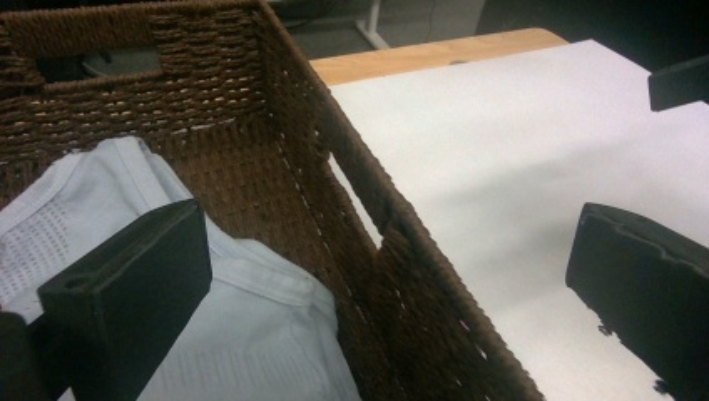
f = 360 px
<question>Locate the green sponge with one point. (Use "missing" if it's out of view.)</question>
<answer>missing</answer>
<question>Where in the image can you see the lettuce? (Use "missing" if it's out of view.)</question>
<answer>missing</answer>
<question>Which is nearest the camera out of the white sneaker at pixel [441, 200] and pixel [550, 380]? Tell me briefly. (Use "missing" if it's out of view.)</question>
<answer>missing</answer>
